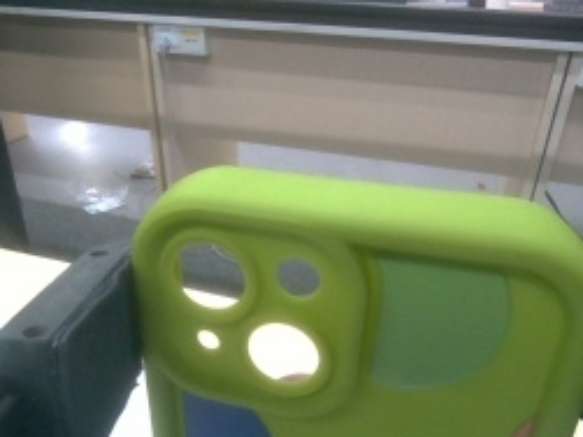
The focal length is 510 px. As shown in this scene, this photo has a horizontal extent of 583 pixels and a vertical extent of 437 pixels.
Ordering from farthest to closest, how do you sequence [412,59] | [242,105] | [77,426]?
[242,105], [412,59], [77,426]

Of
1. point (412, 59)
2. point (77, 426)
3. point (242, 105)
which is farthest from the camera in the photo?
point (242, 105)

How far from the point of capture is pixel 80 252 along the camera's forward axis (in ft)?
5.279

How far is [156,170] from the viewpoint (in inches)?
68.27

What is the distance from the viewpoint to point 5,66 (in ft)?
5.651

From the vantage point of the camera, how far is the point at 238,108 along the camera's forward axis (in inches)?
61.52

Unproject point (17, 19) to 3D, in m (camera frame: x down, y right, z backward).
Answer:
(-0.636, -0.877, -1.623)

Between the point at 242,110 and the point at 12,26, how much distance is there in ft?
2.649

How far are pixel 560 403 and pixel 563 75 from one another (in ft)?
4.492

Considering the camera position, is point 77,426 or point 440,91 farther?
point 440,91

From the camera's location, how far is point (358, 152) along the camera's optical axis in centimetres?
152.5

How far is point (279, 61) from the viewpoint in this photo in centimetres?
145.8

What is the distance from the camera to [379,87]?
141.0 cm

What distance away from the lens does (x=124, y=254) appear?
0.089 m

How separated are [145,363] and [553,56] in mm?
1396

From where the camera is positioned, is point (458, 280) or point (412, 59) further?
point (412, 59)

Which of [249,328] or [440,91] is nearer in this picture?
[249,328]

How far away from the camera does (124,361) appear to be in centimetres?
8.6

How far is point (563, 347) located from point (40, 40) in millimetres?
1874

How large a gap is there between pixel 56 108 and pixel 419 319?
6.245ft

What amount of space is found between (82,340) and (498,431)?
68 millimetres

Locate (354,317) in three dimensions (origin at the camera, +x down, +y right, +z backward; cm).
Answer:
(1.6, 1.0, -8.1)

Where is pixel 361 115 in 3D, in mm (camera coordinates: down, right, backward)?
(-298, 201, -1464)
